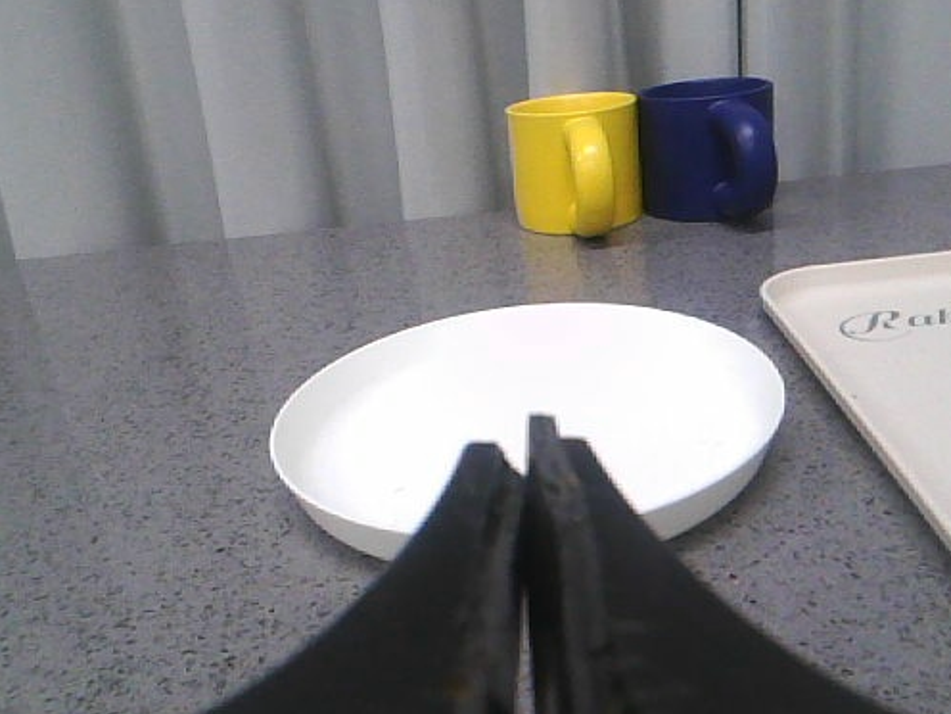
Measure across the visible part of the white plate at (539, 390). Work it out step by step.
Real size ≈ 17.8 cm
Edges: (268, 446), (784, 407)
Size in pixels = sqrt((784 - 268)^2 + (446 - 407)^2) = 517 px
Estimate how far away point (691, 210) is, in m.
0.616
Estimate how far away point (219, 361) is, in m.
0.471
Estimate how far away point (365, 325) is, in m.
0.503
